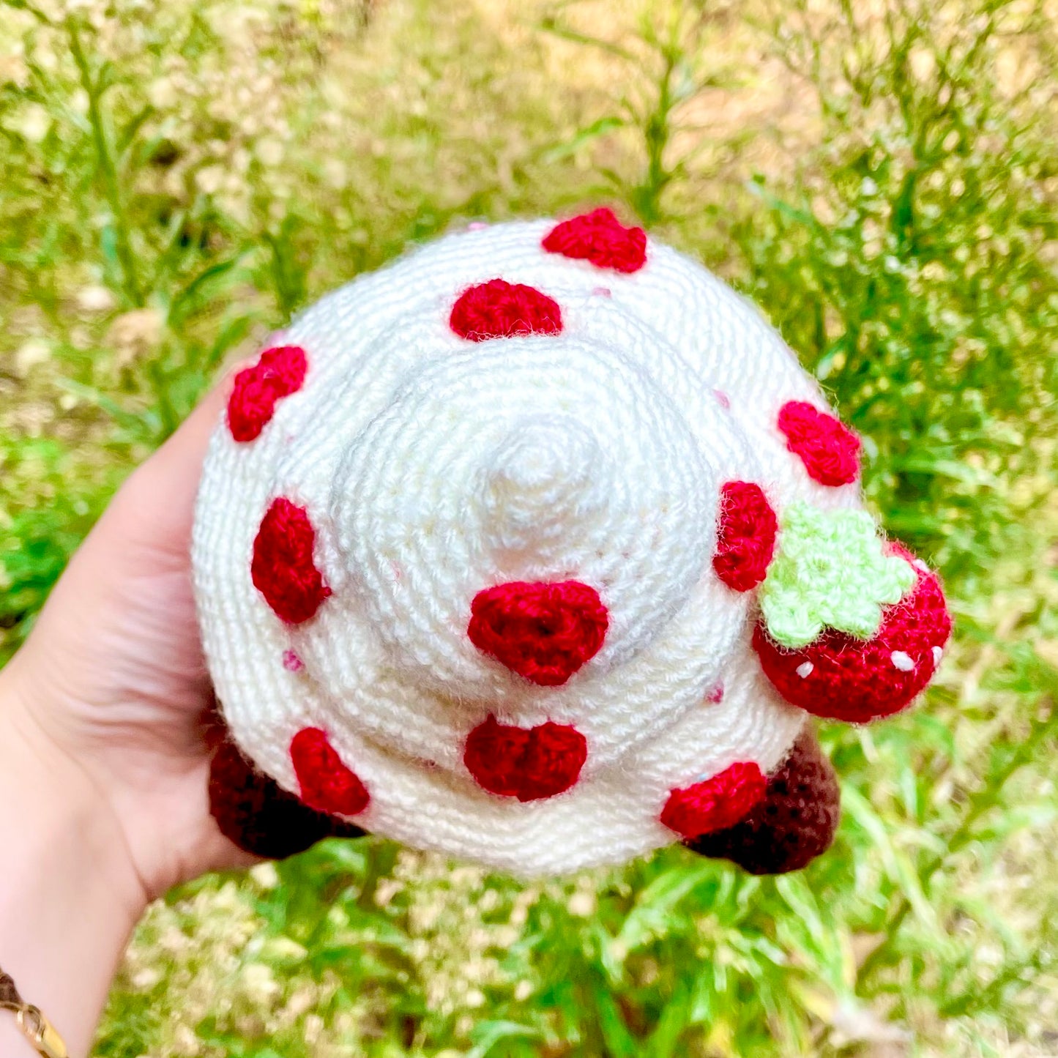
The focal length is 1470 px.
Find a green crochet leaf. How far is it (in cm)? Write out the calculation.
Location: (829, 577)
Opposite edges: (764, 615), (881, 545)
Size in the image = √((881 − 764)² + (615 − 545)²) = 136 px
Real size ≈ 3.0 cm
Depth = focal length × real size / size in the image = 1470 × 3.0 / 136 = 32.4 cm
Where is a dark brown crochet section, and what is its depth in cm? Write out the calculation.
Location: (264, 810)
Opposite edges: (209, 777), (358, 837)
Size in the image = √((358 − 209)² + (837 − 777)²) = 161 px
Real size ≈ 4.2 cm
Depth = focal length × real size / size in the image = 1470 × 4.2 / 161 = 38.3 cm
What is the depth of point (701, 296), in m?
0.352
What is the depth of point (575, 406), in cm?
29.7
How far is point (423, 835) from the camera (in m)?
0.345
